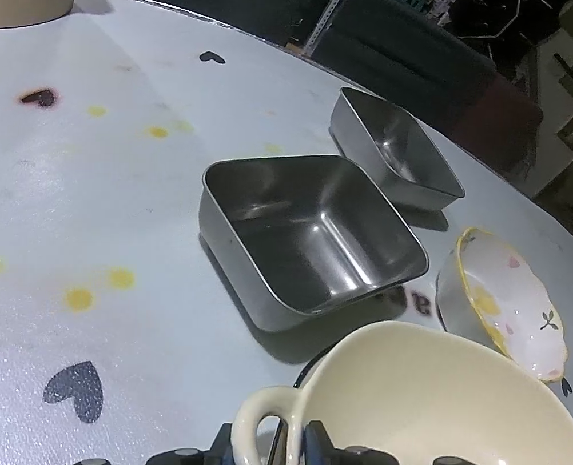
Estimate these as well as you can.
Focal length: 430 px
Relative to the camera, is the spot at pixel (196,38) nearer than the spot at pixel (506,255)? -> No.
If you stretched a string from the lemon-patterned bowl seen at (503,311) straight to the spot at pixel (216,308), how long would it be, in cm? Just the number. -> 27.0
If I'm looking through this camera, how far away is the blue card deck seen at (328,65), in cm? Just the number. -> Not in frame.
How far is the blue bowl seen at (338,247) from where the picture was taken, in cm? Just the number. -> Not in view.
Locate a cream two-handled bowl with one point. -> (434,408)
